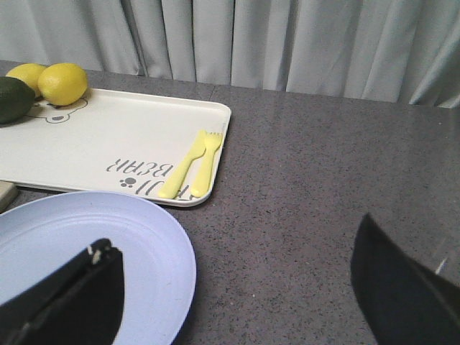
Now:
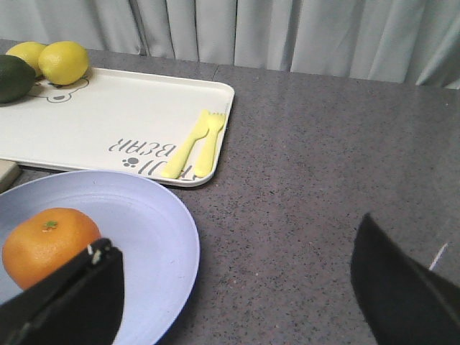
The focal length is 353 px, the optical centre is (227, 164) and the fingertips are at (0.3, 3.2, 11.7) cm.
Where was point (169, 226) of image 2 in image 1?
[166, 247]
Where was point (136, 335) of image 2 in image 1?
out of view
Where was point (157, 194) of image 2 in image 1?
[153, 214]
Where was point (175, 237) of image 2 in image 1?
[171, 258]
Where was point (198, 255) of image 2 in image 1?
[195, 276]
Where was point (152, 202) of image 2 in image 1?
[148, 222]
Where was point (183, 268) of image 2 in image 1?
[179, 290]
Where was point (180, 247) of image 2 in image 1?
[176, 268]
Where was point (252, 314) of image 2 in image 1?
[249, 337]
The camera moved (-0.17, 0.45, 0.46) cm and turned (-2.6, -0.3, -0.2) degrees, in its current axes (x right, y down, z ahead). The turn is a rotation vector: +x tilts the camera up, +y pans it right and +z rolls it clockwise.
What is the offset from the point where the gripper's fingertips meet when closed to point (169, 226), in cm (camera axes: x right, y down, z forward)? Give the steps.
Match in image 1: (166, 247)
Lens distortion: small
Corrected for the turn = (166, 247) rotated by (2.6, 0.3, 0.2) degrees = (168, 230)
Disparity in y = 230 − 226 = 4 px, too small to triangulate
Depth by eye ≈ 35.2 cm
Right of the camera = (x − centre x) × depth / focal length = (169 − 227) × 35.2 / 353 = -5.8 cm
Down from the camera = (y − centre y) × depth / focal length = (226 − 164) × 35.2 / 353 = 6.2 cm
From the fingertips = (right, down, depth) − fingertips = (-5.8, 6.2, 35.2) − (0.3, 3.2, 11.7) = (-6.1, 3.0, 23.5) cm
Is that point where the fingertips would close? no
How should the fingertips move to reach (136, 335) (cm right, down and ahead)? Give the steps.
Match in image 1: out of view, so can't triangulate
Depth by eye ≈ 27.6 cm
Right of the camera ≈ -7.0 cm
Down from the camera ≈ 13.2 cm
From the fingertips = (right, down, depth) − fingertips = (-7.0, 13.2, 27.6) − (0.3, 3.2, 11.7) = (-7.3, 10.0, 15.9) cm
Is that point where the fingertips would close? no
